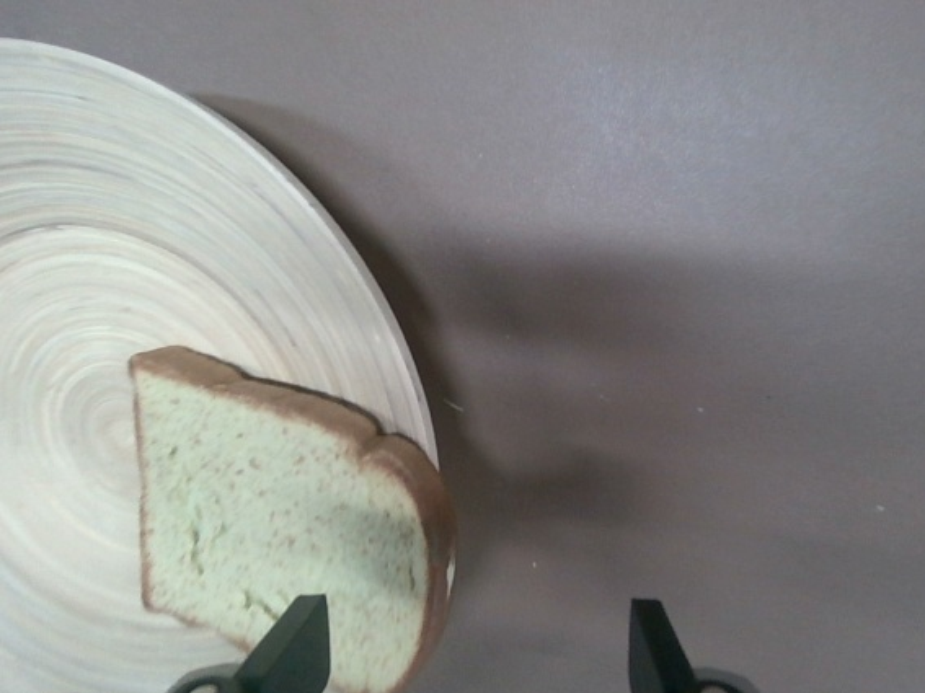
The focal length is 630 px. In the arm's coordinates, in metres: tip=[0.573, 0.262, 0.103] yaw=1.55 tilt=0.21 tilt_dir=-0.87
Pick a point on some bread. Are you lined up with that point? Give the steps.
Bread: at (278, 493)
Going straight down, the gripper lands at: (537, 473)
Offset right in the picture ≈ -0.089 m
Offset up in the picture ≈ 0.006 m (measured parallel to the ground, though from here the point appears below the landing spot)
Picture right, in the arm's axes = (cos(yaw), sin(yaw)) = (cos(1.55), sin(1.55)) = (0.021, 1.000)
Picture up, in the arm's axes = (-sin(yaw), cos(yaw)) = (-1.000, 0.021)
Move = offset right × picture right + offset up × picture up = -0.089 × (0.021, 1.000) + 0.006 × (-1.000, 0.021) = (-0.008, -0.089) m
Target = tip + move = (0.573, 0.262) + (-0.008, -0.089) = (0.565, 0.173) m
Length of the move = √((-0.008)² + (-0.089)²) = 0.089 m
Lined up (within 0.02 m)? 0.089 ≥ 0.02, so no
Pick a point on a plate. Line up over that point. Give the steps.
Plate: at (154, 229)
Going straight down, the gripper lands at: (537, 473)
Offset right in the picture ≈ -0.145 m
Offset up in the picture ≈ 0.101 m
Picture right, in the arm's axes = (cos(yaw), sin(yaw)) = (cos(1.55), sin(1.55)) = (0.021, 1.000)
Picture up, in the arm's axes = (-sin(yaw), cos(yaw)) = (-1.000, 0.021)
Move = offset right × picture right + offset up × picture up = -0.145 × (0.021, 1.000) + 0.101 × (-1.000, 0.021) = (-0.104, -0.143) m
Target = tip + move = (0.573, 0.262) + (-0.104, -0.143) = (0.469, 0.119) m
Length of the move = √((-0.104)² + (-0.143)²) = 0.177 m
Lined up before moving (within 0.02 m)? 0.177 ≥ 0.02, so no
